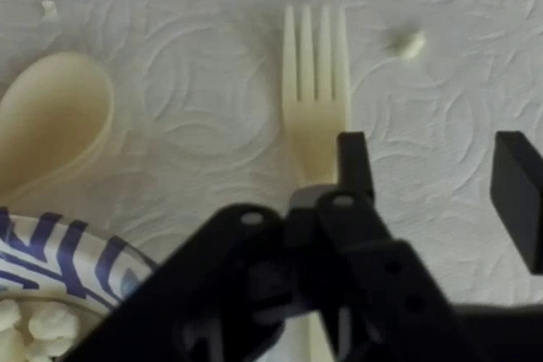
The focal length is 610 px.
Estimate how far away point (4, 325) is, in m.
0.19
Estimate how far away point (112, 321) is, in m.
0.09
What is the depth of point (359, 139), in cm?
15.9
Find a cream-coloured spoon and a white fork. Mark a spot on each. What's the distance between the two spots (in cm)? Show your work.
Cream-coloured spoon: at (48, 131), depth ≈ 20.9 cm
White fork: at (316, 99), depth ≈ 22.3 cm
Difference across the image ≈ 9.2 cm
Depth difference = 22.3 − 20.9 = 1.4 cm
Total distance = √(difference across the image² + depth difference²) = √(9.2² + 1.4²) = 9.3 cm
